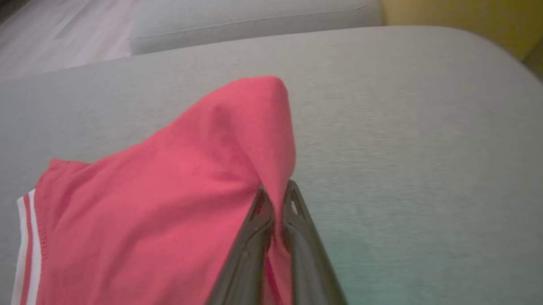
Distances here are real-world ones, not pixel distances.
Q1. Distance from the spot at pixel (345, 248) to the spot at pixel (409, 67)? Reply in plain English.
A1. Roughly 22.0 cm.

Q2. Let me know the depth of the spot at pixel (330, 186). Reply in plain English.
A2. 16.8 cm or so.

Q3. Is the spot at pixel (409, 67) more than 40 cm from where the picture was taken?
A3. No

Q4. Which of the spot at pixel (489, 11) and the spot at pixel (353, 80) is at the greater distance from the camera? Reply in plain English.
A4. The spot at pixel (489, 11) is further away.

